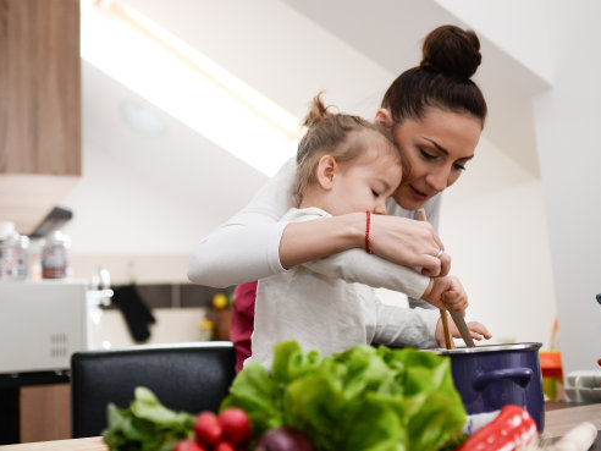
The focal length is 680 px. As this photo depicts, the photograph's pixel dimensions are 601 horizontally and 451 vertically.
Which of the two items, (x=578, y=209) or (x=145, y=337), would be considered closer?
(x=578, y=209)

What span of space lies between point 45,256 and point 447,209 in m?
1.64

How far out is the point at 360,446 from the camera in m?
0.35

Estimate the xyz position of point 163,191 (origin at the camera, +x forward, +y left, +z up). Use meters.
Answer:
(5.44, 1.10, 0.27)

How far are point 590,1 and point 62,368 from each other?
6.62 ft

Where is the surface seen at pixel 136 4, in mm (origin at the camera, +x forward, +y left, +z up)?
(3468, 837, 1127)

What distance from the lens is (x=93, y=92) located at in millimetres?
4561

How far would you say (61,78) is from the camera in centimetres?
241

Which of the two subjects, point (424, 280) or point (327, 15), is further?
point (327, 15)

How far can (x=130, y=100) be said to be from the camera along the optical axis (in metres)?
4.44

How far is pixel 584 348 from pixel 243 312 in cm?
83

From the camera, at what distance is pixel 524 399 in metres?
0.61

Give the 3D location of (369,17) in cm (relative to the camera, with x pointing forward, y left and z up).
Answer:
(188, -19, 58)

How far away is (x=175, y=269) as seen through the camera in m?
5.45

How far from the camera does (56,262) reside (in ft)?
8.52

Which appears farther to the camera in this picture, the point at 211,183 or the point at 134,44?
the point at 211,183

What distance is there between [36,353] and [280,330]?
1.83 metres

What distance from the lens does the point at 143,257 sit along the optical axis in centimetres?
539

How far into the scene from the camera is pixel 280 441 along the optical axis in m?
0.34

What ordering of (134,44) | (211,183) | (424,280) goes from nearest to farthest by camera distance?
1. (424,280)
2. (134,44)
3. (211,183)

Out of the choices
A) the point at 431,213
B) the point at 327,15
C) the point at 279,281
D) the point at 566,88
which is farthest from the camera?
the point at 327,15

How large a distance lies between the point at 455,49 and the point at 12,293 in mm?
1828

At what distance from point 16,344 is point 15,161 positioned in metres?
0.62
